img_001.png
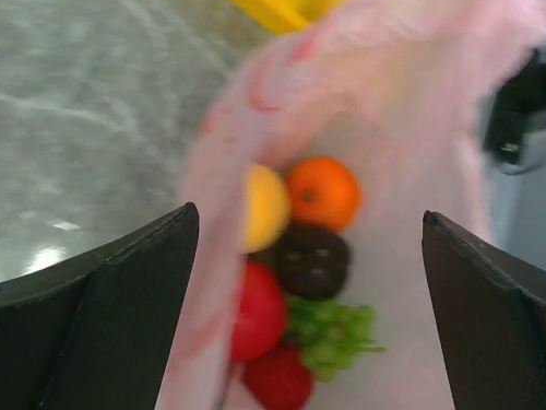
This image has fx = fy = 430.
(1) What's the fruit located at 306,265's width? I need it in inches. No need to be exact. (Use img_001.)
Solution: 3 inches.
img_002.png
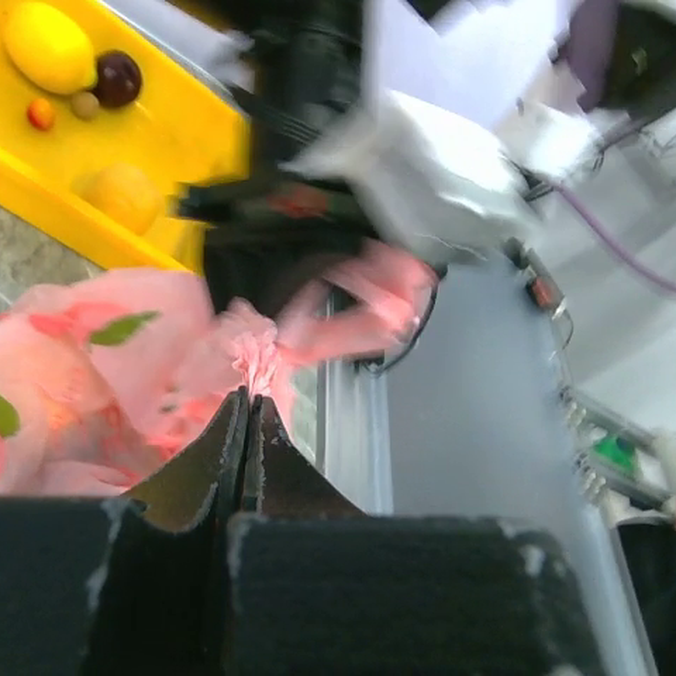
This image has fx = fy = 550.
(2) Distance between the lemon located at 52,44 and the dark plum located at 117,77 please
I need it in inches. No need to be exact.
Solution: 3 inches.
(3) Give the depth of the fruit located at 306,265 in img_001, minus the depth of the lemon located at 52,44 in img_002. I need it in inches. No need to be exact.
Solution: -6 inches.
